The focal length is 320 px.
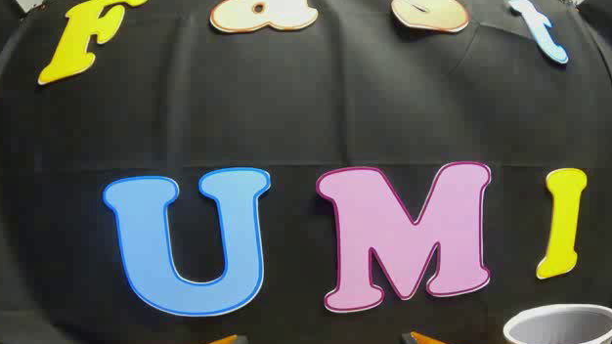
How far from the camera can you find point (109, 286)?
510 mm

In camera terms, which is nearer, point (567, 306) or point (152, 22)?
point (567, 306)

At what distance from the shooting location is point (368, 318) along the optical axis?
1.805 feet

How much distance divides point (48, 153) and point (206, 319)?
540mm

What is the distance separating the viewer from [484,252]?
56.2cm

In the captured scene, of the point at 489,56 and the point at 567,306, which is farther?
the point at 489,56

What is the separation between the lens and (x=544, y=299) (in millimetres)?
558

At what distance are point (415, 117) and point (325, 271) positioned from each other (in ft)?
1.22

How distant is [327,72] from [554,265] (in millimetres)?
741

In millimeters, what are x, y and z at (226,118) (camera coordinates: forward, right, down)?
(553, -145, -112)

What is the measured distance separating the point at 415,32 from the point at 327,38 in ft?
0.65

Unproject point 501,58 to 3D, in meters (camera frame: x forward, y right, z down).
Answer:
(0.592, 0.454, -0.319)

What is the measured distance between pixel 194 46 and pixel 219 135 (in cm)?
23.0

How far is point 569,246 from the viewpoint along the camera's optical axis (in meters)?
0.57

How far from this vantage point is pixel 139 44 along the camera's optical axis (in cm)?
55.7

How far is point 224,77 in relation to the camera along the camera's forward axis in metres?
0.56

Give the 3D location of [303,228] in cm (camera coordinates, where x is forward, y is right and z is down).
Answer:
(54.9, -0.5, 11.4)

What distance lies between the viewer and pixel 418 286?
0.55 meters

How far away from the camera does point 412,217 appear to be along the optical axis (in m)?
0.56

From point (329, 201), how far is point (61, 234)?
584 mm
